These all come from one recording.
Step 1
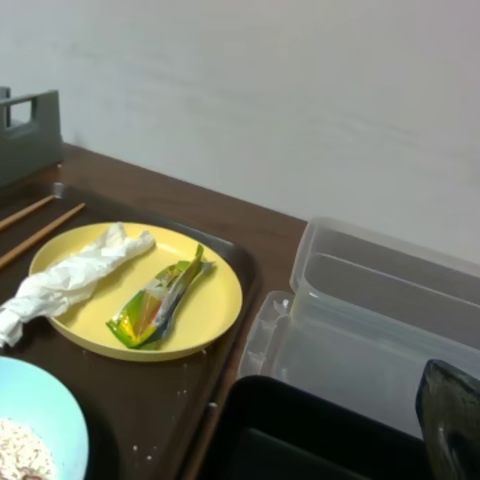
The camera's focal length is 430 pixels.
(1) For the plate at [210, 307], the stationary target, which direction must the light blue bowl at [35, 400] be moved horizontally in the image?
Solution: right
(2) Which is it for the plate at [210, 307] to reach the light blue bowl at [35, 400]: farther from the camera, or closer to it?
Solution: closer
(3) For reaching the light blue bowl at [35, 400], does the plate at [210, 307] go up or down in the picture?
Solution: down
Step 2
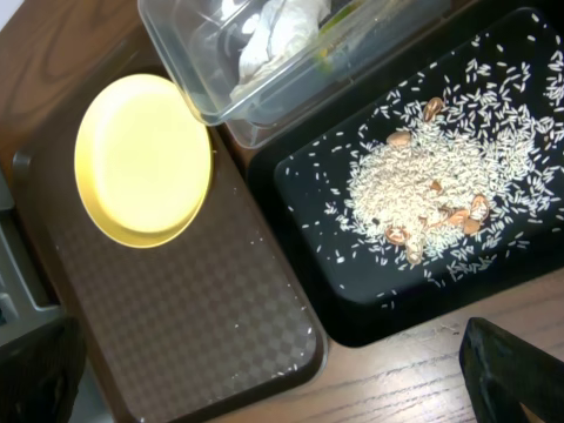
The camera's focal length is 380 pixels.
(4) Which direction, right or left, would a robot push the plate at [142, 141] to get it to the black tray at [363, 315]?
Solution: right
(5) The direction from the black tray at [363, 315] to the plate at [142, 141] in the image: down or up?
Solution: up
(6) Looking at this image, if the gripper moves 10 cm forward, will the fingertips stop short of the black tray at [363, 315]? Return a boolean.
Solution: true
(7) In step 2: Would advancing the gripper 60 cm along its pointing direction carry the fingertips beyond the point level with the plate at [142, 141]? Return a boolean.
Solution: true
